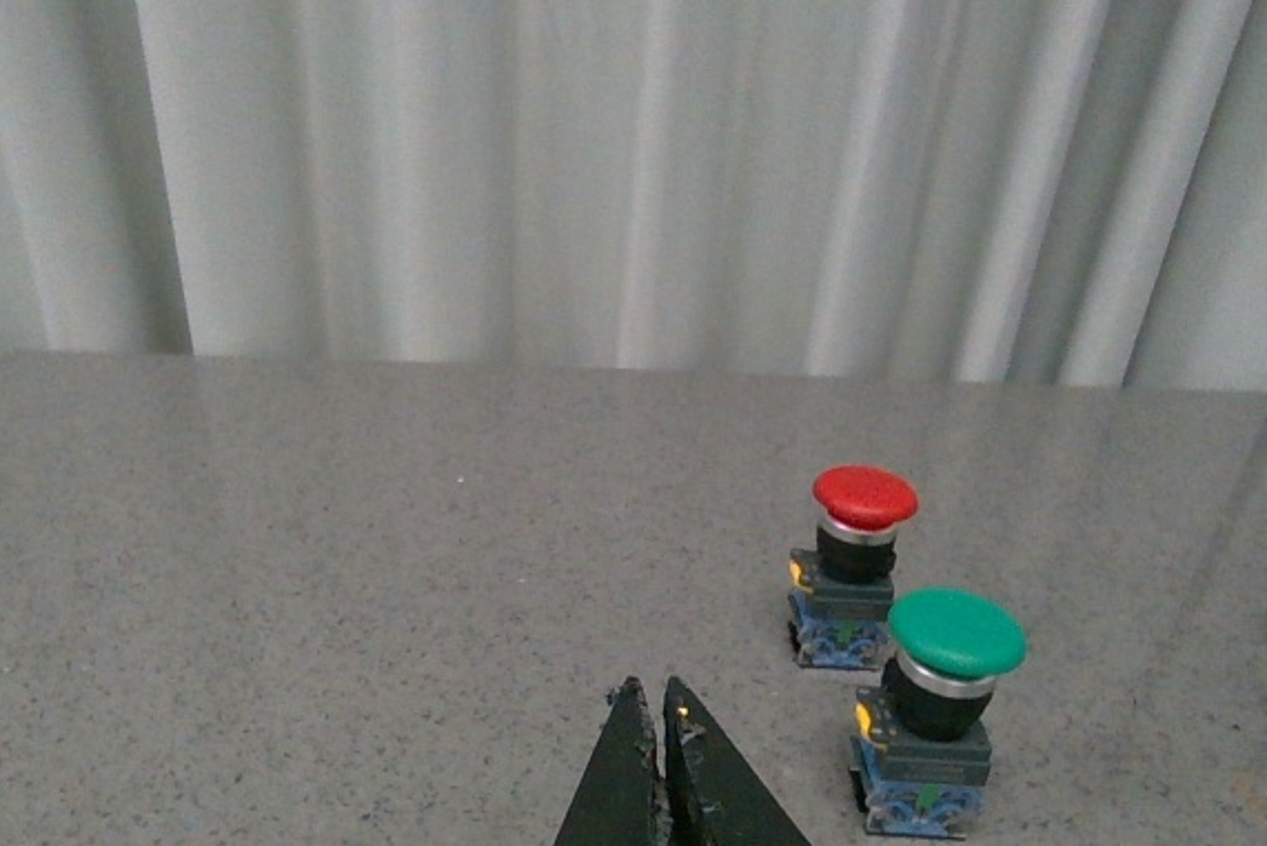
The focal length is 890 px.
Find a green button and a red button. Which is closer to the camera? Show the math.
Green button: at (953, 631), depth ≈ 25.3 cm
Red button: at (864, 498), depth ≈ 32.6 cm
Depths: 25.3 < 32.6
Closer to the camera: green button
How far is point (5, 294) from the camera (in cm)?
67.7
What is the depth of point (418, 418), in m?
0.579
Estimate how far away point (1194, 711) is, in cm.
33.9
